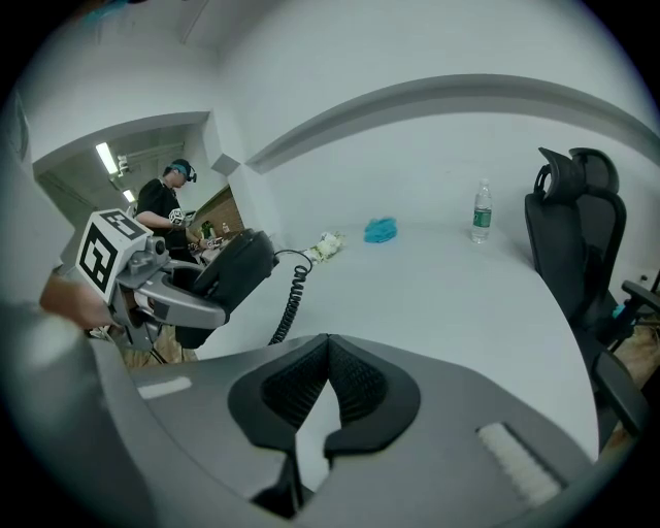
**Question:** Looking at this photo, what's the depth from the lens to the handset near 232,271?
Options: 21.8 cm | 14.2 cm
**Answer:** 14.2 cm

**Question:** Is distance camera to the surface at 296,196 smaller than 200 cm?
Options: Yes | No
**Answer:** Yes

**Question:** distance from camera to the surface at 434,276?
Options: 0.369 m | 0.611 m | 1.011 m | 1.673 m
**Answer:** 0.369 m

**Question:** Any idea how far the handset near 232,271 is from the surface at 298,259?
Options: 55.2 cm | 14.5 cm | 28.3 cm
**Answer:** 55.2 cm

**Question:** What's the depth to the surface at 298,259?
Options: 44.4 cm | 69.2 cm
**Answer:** 69.2 cm

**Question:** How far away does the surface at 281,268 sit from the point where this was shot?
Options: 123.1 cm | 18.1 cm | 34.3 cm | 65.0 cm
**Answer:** 65.0 cm

